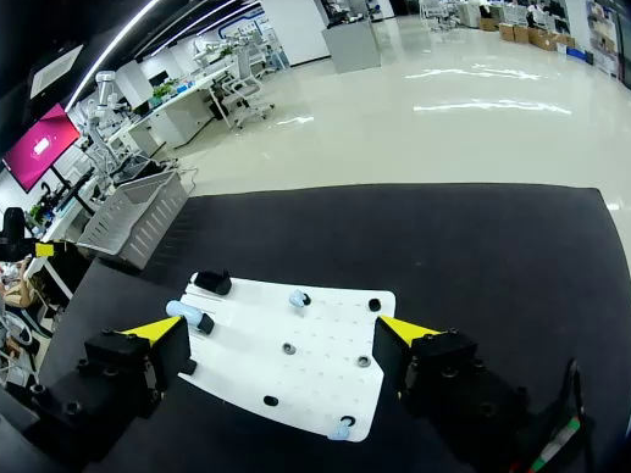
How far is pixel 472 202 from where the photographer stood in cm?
31.0

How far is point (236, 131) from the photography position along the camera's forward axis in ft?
9.849

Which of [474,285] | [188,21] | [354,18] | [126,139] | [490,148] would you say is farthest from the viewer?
[188,21]

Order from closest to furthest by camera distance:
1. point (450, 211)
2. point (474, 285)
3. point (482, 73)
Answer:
point (474, 285), point (450, 211), point (482, 73)

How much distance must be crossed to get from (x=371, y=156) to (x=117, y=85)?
578.1 centimetres

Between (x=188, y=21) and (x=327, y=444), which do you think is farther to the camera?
(x=188, y=21)

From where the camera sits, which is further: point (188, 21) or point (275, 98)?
point (188, 21)

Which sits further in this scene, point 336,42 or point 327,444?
point 336,42

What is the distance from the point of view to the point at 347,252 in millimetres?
325

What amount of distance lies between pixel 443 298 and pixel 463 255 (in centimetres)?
6.1

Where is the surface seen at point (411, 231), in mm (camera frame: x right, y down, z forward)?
(124, -7, 316)

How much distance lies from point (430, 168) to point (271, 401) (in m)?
1.604

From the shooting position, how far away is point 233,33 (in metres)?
4.502

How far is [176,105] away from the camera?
10.170 feet

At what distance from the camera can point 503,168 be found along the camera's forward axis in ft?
4.223

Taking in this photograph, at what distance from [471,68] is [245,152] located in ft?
10.175

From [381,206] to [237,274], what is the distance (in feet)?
0.746

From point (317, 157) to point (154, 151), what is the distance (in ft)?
10.798

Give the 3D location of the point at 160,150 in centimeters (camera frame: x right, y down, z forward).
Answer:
(-266.7, -150.9, 373.5)

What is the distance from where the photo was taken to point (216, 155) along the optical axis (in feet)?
8.860

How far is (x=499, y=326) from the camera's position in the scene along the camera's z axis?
0.203 meters

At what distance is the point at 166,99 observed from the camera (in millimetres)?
3192

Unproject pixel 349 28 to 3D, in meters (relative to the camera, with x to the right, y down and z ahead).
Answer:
(0.581, -2.962, 2.793)
